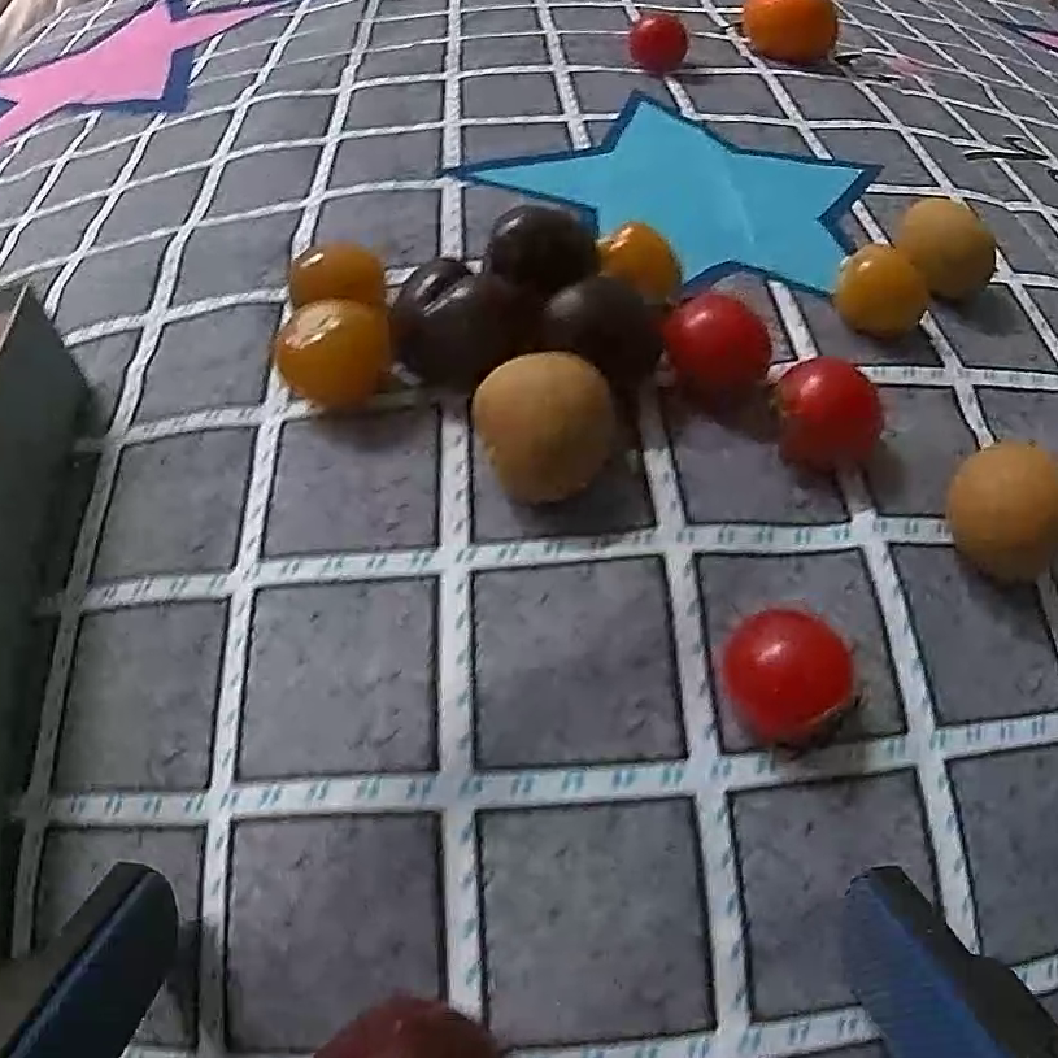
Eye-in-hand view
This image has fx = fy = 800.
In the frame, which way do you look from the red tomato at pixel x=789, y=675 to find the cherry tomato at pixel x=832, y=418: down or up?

Up.

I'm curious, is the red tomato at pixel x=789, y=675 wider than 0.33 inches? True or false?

True.

